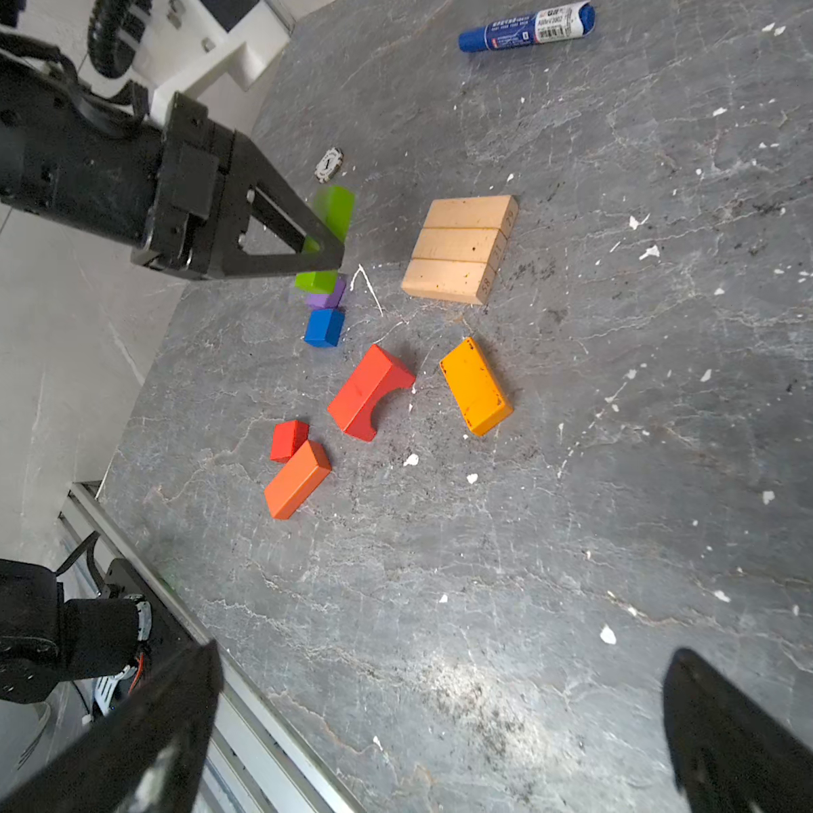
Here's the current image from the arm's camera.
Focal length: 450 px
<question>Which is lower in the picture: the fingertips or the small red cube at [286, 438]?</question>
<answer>In the picture, the fingertips appear lower than the small red cube at [286, 438].</answer>
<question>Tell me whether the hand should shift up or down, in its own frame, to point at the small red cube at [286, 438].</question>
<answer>The gripper should go down.</answer>
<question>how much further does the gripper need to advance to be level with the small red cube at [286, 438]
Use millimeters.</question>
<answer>Close to 275 millimeters.</answer>
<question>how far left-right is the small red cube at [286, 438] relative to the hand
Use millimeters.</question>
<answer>Just about 127 millimeters left.</answer>
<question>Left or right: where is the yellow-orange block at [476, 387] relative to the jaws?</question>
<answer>The yellow-orange block at [476, 387]? right.</answer>
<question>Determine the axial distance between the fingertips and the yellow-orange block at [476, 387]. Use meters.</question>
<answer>About 0.208 meters along the axis.</answer>
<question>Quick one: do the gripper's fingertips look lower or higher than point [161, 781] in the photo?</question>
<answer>In the photo, the gripper's fingertips appear higher than point [161, 781].</answer>
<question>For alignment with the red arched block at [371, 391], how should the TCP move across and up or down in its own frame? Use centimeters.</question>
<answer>Shift 4.7 centimeters left and 5.2 centimeters down.</answer>
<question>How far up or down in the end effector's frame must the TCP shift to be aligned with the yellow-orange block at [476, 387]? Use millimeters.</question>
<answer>Move the gripper 36 millimeters down.</answer>
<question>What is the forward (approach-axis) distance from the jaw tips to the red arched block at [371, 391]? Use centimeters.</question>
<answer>Around 23.8 centimeters forward.</answer>
